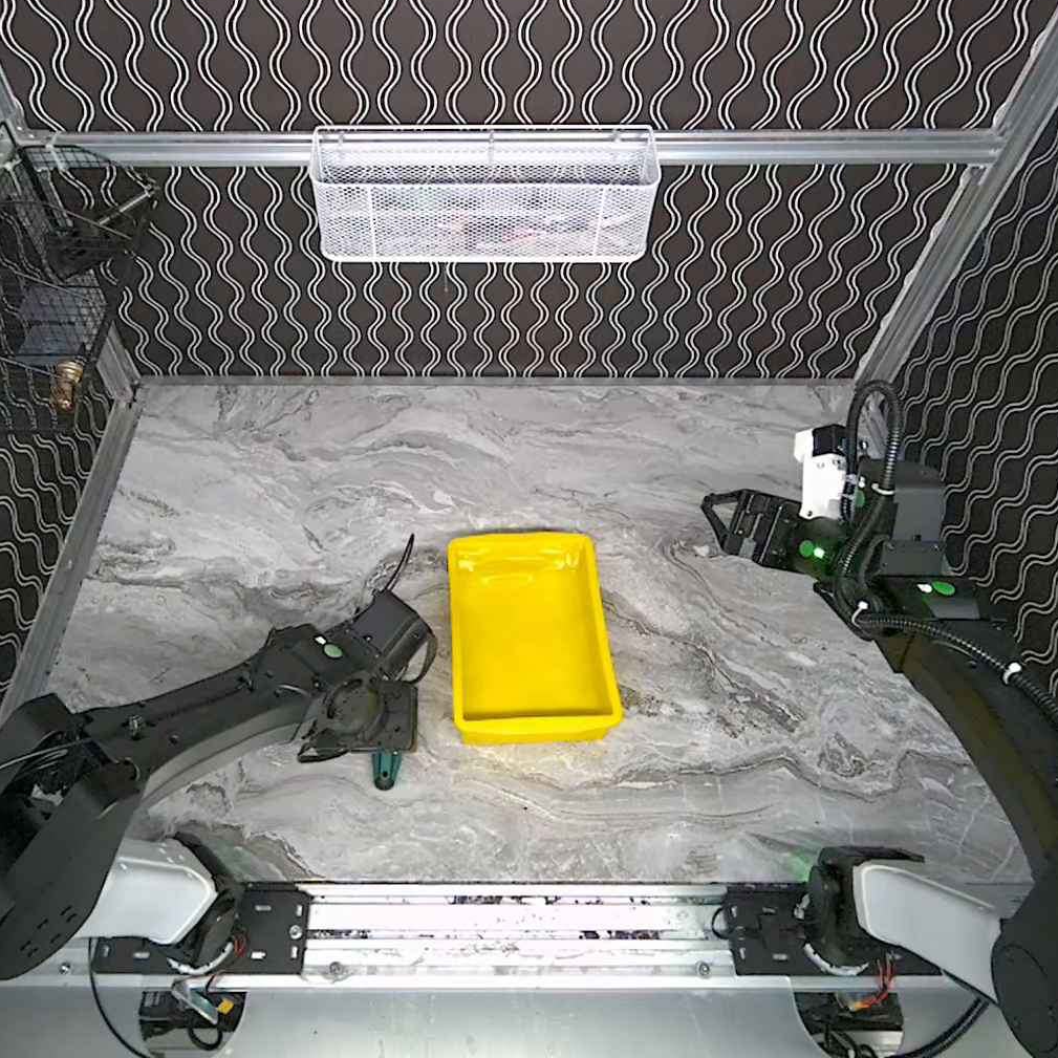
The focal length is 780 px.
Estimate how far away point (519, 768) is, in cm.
86.0
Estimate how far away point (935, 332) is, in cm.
112.1
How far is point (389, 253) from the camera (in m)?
0.926
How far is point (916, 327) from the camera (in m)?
1.149
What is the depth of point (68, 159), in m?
0.944
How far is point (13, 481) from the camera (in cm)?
97.5
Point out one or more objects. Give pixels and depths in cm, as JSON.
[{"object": "yellow plastic bin", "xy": [531, 643], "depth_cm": 93.5}, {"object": "aluminium base rail", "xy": [354, 934], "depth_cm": 76.7}]
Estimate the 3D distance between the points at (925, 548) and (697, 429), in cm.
56.4
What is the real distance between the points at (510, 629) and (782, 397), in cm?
60.4
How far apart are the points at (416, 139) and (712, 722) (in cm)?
78.2
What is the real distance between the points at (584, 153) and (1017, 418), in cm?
60.4
